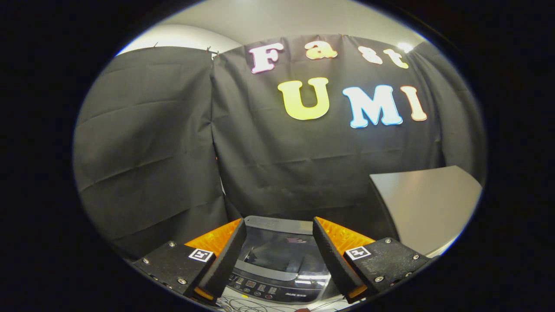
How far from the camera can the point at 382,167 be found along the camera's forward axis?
0.620 m

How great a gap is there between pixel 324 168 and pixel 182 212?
79.1cm

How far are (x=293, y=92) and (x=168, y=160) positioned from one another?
0.755 metres

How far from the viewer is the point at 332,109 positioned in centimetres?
64.1

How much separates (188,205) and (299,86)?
3.046 ft

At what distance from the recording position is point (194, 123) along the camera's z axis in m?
0.652

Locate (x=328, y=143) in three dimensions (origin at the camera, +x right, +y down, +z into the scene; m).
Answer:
(0.234, -0.103, 0.671)

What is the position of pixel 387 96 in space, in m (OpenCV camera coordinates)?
(0.588, -0.417, 0.540)

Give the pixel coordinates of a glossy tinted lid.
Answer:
(277, 253)

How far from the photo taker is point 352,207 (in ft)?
2.238

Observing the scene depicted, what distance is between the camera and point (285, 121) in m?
0.681

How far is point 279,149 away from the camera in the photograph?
2.299ft

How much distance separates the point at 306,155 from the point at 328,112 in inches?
10.80

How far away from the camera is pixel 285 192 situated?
731 mm

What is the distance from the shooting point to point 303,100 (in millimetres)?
656
